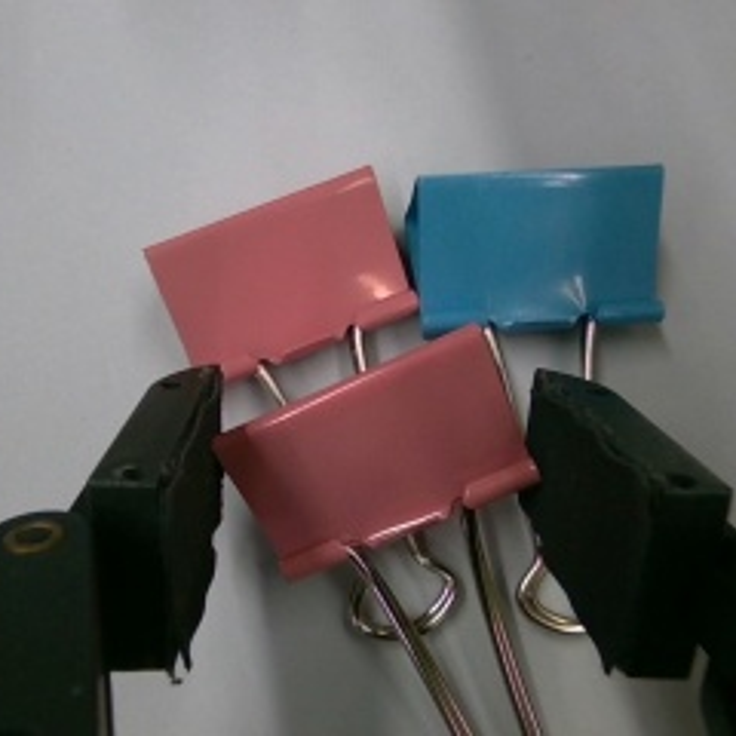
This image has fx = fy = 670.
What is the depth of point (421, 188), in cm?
10.8
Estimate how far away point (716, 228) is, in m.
0.130
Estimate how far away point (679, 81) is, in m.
0.141
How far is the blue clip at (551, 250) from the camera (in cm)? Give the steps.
Actual size: about 4.1 cm
Opposite edges: (413, 257), (655, 245)
Apparent size = sqrt((655 - 413)^2 + (257 - 245)^2) = 242 px
Depth = focal length * actual size / apparent size = 670 * 4.1 / 242 = 11.4 cm
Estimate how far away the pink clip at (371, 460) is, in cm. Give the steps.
Actual size: about 3.5 cm
Opposite edges: (256, 511), (507, 402)
Apparent size = sqrt((507 - 256)^2 + (511 - 402)^2) = 274 px
Depth = focal length * actual size / apparent size = 670 * 3.5 / 274 = 8.6 cm
